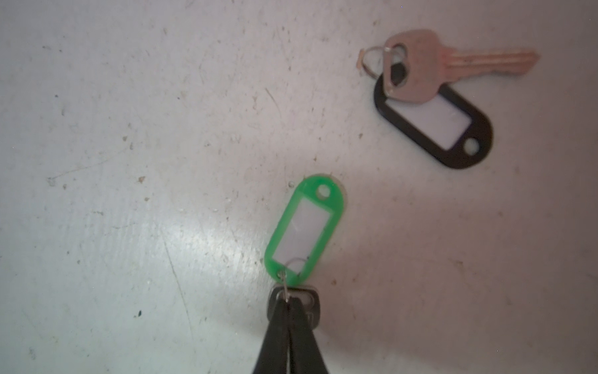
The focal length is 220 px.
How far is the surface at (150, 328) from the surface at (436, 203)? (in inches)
5.9 inches
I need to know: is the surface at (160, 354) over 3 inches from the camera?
yep
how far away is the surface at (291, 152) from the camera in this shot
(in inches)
3.9 inches
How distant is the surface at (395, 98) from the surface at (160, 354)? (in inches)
6.4 inches
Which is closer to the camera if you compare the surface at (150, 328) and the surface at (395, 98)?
the surface at (395, 98)
